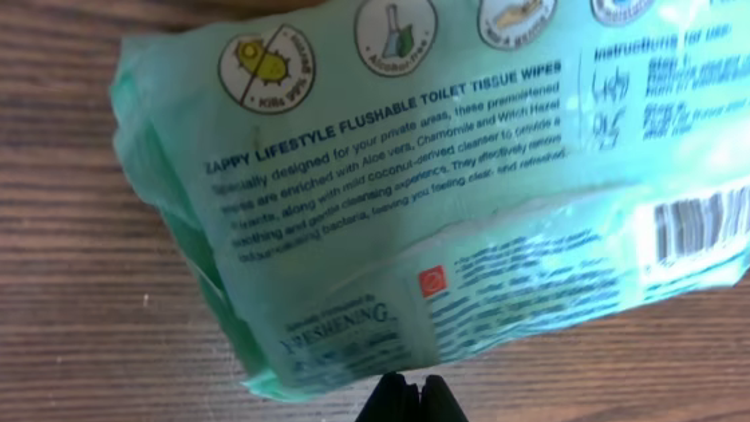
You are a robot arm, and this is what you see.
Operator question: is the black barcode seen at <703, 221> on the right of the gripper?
Yes.
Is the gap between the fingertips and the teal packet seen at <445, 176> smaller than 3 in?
Yes.
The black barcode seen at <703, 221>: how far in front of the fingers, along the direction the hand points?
About 0.6 cm.
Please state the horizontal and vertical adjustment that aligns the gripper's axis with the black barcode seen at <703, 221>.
Right by 5.7 cm, up by 3.9 cm.
